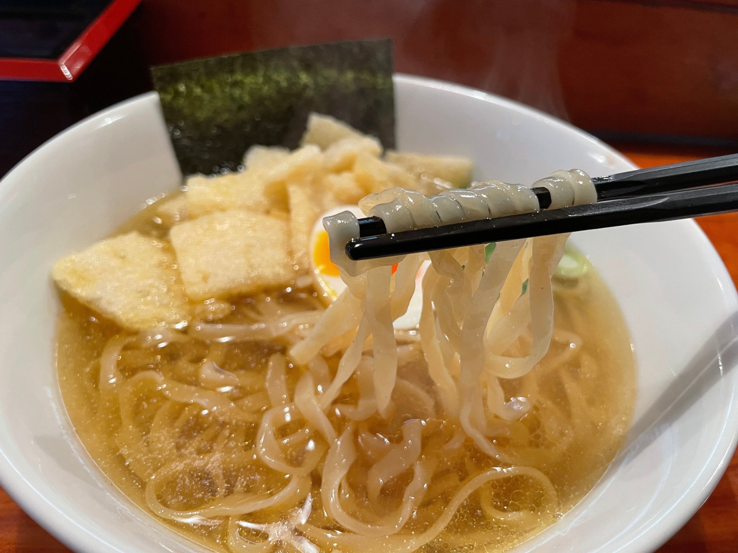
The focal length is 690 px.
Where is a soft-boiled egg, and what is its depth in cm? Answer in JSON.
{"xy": [333, 278], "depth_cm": 21.8}
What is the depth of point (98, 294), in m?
0.19
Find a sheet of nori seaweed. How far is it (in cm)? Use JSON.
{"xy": [273, 98], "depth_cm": 25.0}
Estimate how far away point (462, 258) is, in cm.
16.0
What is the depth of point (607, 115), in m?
0.29
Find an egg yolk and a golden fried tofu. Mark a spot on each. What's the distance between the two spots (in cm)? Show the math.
Egg yolk: at (325, 256), depth ≈ 22.3 cm
Golden fried tofu: at (127, 281), depth ≈ 20.1 cm
Difference in the image plane ≈ 5.7 cm
Depth difference = 22.3 - 20.1 = 2.2 cm
Distance = sqrt(difference in the image plane^2 + depth difference^2) = sqrt(5.7^2 + 2.2^2) = 6.1 cm
